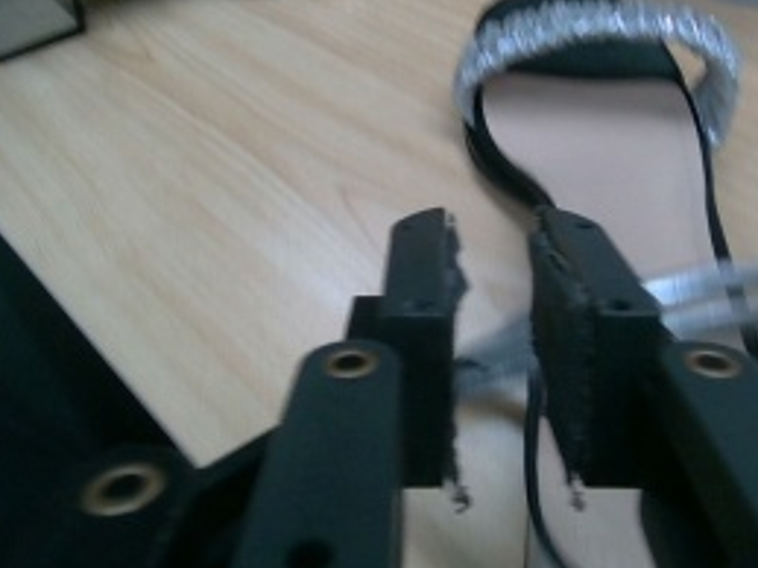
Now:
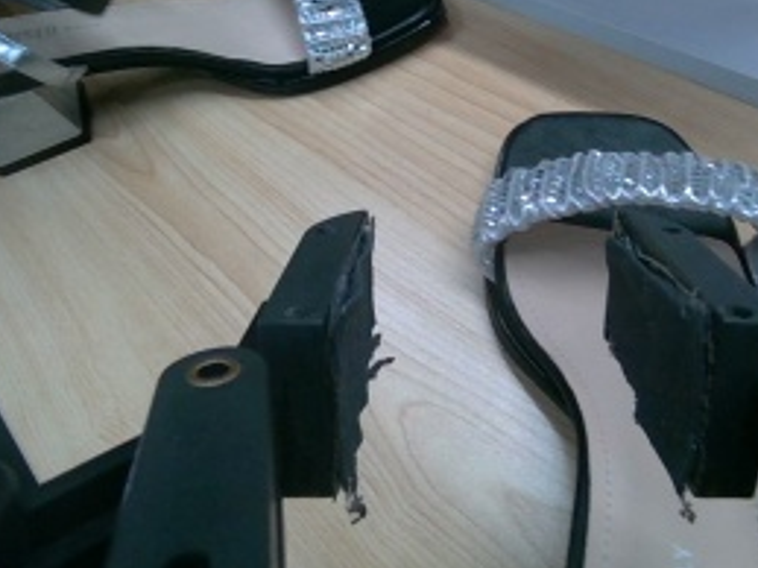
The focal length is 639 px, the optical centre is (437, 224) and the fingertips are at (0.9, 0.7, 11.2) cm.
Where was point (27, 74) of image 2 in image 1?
out of view
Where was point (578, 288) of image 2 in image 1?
[549, 124]
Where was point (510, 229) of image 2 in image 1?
[489, 70]
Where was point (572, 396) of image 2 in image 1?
[545, 196]
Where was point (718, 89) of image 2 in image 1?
out of view
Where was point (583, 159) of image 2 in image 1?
[550, 6]
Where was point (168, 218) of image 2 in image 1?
[168, 93]
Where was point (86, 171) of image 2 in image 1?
[83, 58]
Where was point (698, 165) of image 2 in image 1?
[649, 8]
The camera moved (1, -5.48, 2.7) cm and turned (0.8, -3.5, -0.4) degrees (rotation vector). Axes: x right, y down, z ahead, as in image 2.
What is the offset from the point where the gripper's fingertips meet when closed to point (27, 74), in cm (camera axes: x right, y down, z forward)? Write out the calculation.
Match in image 1: out of view, so can't triangulate
Depth ≈ 26.5 cm
Right of the camera ≈ -17.2 cm
Down from the camera ≈ -6.3 cm
From the fingertips = (right, down, depth) - fingertips = (-17.2, -6.3, 26.5) - (0.9, 0.7, 11.2) = (-18.1, -7.0, 15.3) cm
Between the fingers? no
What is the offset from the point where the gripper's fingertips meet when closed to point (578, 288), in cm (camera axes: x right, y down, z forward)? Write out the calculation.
Match in image 1: (549, 124)
Lens distortion: small
Without the rotation = (549, 124) rotated by (-0.8, 3.5, 0.4) degrees = (590, 133)
Disparity in y = 133 - 288 = -155 px
Pixels from centre = 133 - 224 = -91 px
Depth = (focal length · move down - pixels from centre · move ahead) / disparity = (639 · (-5.48) - (-91) · 2.7) / (-155) = (-3501.72 - (-245.7)) / (-155) = -3256.02 / (-155) = 21.0 cm
Right of the camera = (x - centre x) · depth / focal length = (578 - 437) · 21.0 / 639 = 4.6 cm
Down from the camera = (y - centre y) · depth / focal length = (288 - 224) · 21.0 / 639 = 2.1 cm
From the fingertips = (right, down, depth) - fingertips = (4.6, 2.1, 21.0) - (0.9, 0.7, 11.2) = (3.7, 1.4, 9.8) cm
Between the fingers? no
